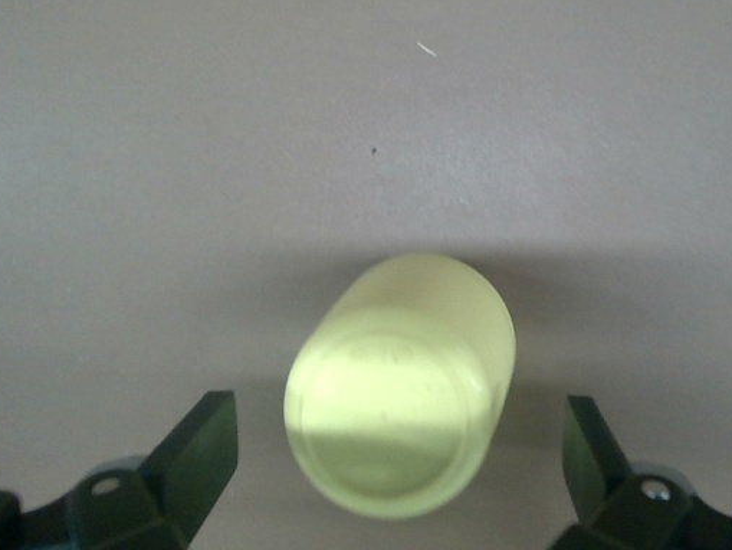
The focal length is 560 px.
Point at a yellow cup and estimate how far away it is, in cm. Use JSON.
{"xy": [399, 380], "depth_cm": 14.2}
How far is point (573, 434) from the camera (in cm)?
13.6
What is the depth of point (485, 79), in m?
0.23
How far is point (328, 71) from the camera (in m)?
0.23
